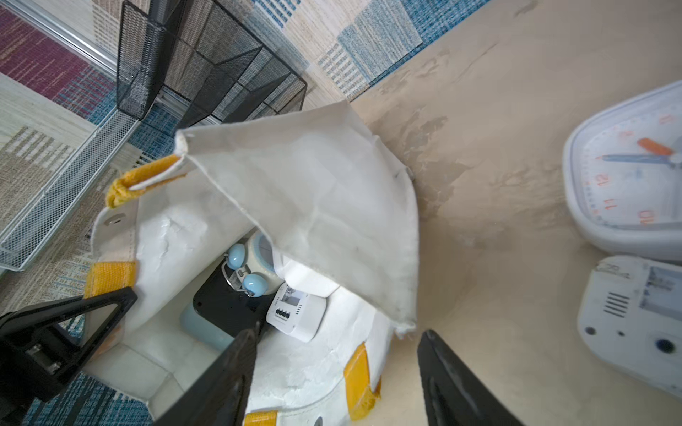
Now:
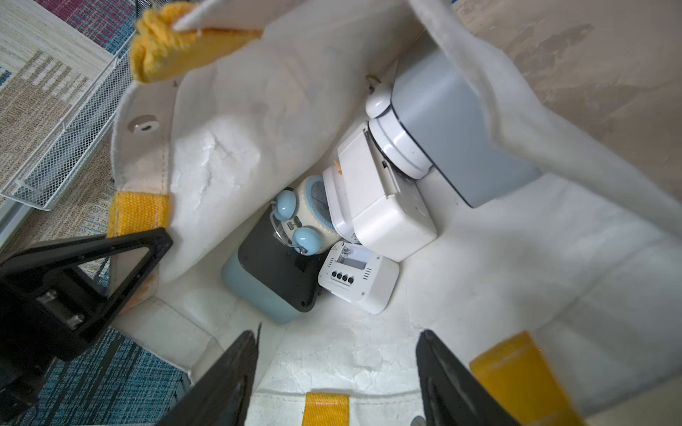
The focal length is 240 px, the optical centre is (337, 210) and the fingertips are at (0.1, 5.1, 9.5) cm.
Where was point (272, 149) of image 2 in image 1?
[217, 219]
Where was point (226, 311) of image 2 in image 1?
[184, 350]
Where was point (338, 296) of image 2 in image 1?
[280, 331]
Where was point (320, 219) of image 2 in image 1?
[265, 266]
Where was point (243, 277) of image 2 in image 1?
[198, 321]
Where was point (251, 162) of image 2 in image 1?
[200, 231]
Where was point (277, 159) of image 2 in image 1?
[223, 225]
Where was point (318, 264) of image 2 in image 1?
[267, 304]
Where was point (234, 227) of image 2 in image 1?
[189, 280]
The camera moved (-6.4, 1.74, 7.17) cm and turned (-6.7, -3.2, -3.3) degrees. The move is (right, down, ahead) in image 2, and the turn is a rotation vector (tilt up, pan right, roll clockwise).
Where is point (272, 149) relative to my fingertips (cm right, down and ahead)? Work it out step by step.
Same point in image 1: (217, 219)
Lens distortion: small
With the camera's turn undone = (217, 219) rotated by (6.7, 3.2, 3.3) degrees = (233, 185)
Disparity in x = 233 - 272 = -39 px
Pixels from centre = 233 - 337 = -104 px
Depth = (focal length * move right - pixels from centre * move ahead) / disparity = (240 * (-6.4) - (-104) * 7.17) / (-39) = (-1536 - (-745.68)) / (-39) = -790.32 / (-39) = 20.3 cm
Right of the camera: about -5.5 cm
Down from the camera: about -4.8 cm
Offset = (right, down, depth) - fingertips = (-5.5, -4.8, 20.3) - (0.1, 5.1, 9.5) = (-5.6, -9.9, 10.8) cm
Between the fingers? no
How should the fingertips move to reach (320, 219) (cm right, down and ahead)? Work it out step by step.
Same point in image 1: (265, 266)
Lens distortion: small
With the camera's turn undone = (265, 266) rotated by (6.7, 3.2, 3.3) degrees = (278, 233)
Disparity in x = 278 - 320 = -42 px
Pixels from centre = 278 - 337 = -59 px
Depth = (focal length * move right - pixels from centre * move ahead) / disparity = (240 * (-6.4) - (-59) * 7.17) / (-42) = (-1536 - (-423.03)) / (-42) = -1112.97 / (-42) = 26.5 cm
Right of the camera = (x - centre x) * depth / focal length = (320 - 337) * 26.5 / 240 = -1.9 cm
Down from the camera = (y - centre y) * depth / focal length = (219 - 210) * 26.5 / 240 = 1.0 cm
Offset = (right, down, depth) - fingertips = (-1.9, 1.0, 26.5) - (0.1, 5.1, 9.5) = (-2.0, -4.1, 17.0) cm
Between the fingers? no
